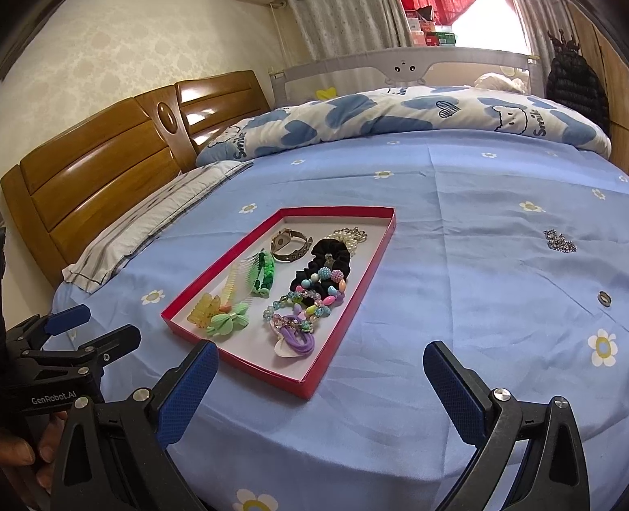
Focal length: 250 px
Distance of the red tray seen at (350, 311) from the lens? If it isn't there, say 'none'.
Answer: Looks like 226 millimeters.
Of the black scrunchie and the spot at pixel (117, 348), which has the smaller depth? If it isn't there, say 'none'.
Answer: The spot at pixel (117, 348) is closest.
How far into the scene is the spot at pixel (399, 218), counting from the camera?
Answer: That's 374 millimeters.
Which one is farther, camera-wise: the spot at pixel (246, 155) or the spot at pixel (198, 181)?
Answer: It's the spot at pixel (246, 155).
